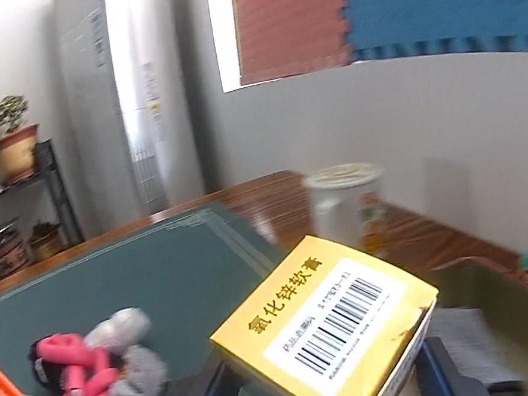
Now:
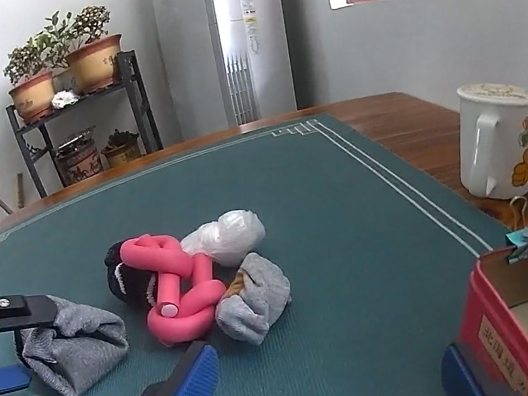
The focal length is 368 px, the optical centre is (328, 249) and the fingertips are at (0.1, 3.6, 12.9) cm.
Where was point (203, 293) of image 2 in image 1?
[101, 379]
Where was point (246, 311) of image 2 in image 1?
[129, 391]
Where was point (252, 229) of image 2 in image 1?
[136, 324]
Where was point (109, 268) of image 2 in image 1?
[32, 362]
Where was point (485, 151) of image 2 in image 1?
[330, 231]
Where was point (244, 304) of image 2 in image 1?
[128, 386]
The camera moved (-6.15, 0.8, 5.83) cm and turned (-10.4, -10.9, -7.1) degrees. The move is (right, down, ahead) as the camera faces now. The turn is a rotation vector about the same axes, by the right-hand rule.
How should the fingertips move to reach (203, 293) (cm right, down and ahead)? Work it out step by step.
Match in image 1: (101, 379)
Lens distortion: too large to triangulate
Depth by eye ~ 23.6 cm
Right of the camera ~ -8.4 cm
Down from the camera ~ 2.9 cm
Offset = (right, down, depth) - fingertips = (-8.4, 2.9, 23.6) - (0.1, 3.6, 12.9) = (-8.5, -0.7, 10.7) cm
Between the fingers? no
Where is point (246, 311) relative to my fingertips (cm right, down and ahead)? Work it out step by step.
Match in image 1: (129, 391)
Lens distortion: too large to triangulate
Depth by eye ~ 20.5 cm
Right of the camera = (x - centre x) * depth / focal length = (246 - 328) * 20.5 / 368 = -4.6 cm
Down from the camera = (y - centre y) * depth / focal length = (311 - 249) * 20.5 / 368 = 3.5 cm
Offset = (right, down, depth) - fingertips = (-4.6, 3.5, 20.5) - (0.1, 3.6, 12.9) = (-4.7, -0.1, 7.6) cm
Between the fingers? no
